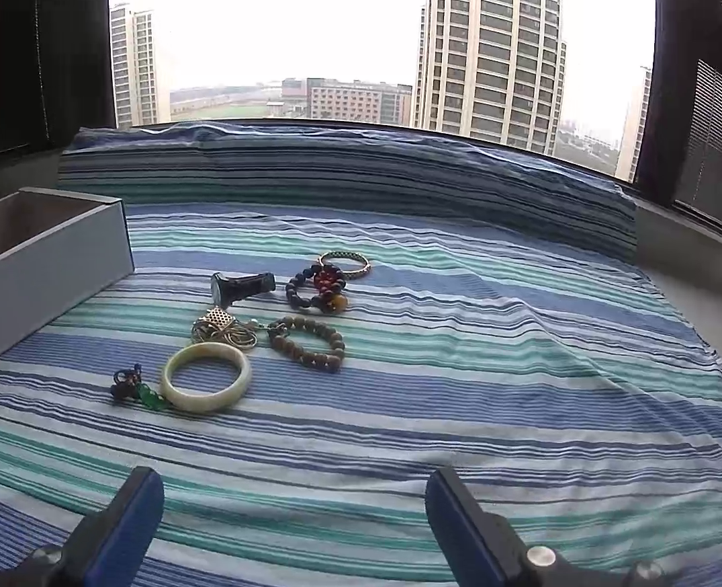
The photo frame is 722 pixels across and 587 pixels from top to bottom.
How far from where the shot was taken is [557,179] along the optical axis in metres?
0.710

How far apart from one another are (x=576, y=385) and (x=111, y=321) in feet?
1.598

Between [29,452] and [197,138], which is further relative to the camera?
[197,138]

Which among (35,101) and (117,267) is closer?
(117,267)

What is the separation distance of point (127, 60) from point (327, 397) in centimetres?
92.0

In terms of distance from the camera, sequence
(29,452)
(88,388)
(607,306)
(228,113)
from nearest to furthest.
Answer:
(29,452)
(88,388)
(607,306)
(228,113)

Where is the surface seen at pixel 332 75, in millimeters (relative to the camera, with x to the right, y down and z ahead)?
(-43, -470, 800)

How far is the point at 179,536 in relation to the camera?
0.660 ft

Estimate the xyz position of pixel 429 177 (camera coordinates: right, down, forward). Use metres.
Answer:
(0.125, -0.207, 0.711)

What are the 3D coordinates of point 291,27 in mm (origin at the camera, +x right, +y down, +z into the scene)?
(-119, -576, 746)

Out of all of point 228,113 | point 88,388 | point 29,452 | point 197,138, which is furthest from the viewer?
point 228,113

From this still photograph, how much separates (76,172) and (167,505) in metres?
0.786

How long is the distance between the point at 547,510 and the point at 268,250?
17.81 inches

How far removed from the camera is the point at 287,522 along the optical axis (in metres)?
0.223

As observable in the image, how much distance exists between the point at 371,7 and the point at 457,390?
78.9cm

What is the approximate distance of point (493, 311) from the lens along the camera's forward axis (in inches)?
18.53

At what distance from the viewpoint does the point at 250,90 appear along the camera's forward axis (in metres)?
0.811

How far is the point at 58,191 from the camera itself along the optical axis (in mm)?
472

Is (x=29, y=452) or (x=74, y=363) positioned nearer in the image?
(x=29, y=452)

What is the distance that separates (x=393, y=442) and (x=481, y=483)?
2.89 inches

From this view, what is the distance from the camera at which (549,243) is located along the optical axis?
2.322 feet

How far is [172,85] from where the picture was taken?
79.2cm

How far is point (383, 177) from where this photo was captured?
28.11 inches
